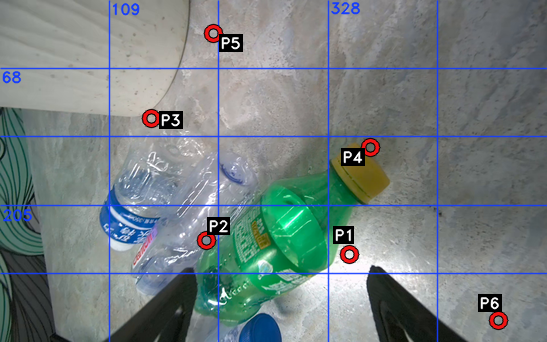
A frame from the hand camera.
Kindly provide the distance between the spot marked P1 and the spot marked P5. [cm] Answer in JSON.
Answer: {"result_cm": 22.9}
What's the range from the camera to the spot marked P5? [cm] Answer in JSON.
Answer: {"result_cm": 19.4}
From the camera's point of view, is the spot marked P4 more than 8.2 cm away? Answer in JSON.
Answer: {"result": true}
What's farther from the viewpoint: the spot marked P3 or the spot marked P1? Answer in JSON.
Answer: {"result": "spot marked P3"}
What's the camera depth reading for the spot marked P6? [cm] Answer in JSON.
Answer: {"result_cm": 11.2}
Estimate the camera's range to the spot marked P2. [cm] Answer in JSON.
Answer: {"result_cm": 16.6}
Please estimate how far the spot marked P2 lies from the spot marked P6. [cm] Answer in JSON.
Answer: {"result_cm": 20.0}
